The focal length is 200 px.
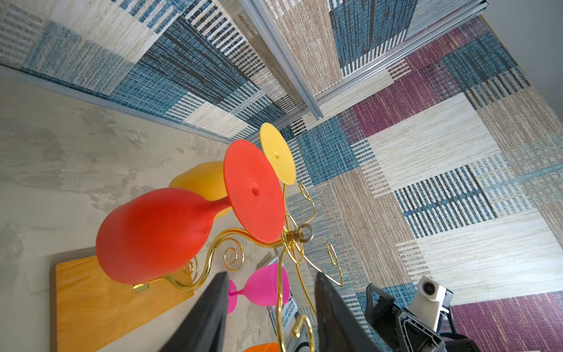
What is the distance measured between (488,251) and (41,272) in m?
1.01

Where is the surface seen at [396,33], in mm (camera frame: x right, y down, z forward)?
(399, -403, 619)

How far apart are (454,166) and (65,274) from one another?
94.7 centimetres

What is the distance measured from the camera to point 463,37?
25.07 inches

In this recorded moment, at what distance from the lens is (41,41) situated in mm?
325

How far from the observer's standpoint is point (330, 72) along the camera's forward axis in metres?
0.69

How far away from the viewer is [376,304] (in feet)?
1.24

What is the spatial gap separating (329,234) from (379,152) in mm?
347

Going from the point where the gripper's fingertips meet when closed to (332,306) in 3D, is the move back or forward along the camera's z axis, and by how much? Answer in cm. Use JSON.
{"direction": "back", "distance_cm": 2.0}

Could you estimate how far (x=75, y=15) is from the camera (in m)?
0.31

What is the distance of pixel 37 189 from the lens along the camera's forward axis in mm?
296

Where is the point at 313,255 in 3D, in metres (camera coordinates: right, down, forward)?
(0.175, 0.329, 0.809)

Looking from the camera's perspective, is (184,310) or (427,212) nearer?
(184,310)

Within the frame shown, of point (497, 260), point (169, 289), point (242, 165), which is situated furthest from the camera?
point (497, 260)

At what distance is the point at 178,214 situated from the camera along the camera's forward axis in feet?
0.55

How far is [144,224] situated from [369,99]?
2.660ft

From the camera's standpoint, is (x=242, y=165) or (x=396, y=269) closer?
(x=242, y=165)

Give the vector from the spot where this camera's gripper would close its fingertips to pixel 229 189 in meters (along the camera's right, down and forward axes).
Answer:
(-0.024, -0.040, 0.028)

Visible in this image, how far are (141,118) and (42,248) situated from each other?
0.32 meters

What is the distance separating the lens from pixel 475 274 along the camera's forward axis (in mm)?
592

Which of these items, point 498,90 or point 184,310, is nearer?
point 184,310

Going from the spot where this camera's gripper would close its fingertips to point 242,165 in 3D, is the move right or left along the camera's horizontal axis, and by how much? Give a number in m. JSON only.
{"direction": "left", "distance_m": 0.020}

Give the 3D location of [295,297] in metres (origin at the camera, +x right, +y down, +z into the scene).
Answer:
(0.105, 0.499, 0.829)

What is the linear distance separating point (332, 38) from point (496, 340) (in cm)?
93.3

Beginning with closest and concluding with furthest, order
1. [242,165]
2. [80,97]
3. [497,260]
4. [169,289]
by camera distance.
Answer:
[242,165] < [169,289] < [80,97] < [497,260]

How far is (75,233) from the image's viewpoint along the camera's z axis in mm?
314

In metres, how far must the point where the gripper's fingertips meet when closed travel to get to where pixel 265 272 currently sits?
0.42
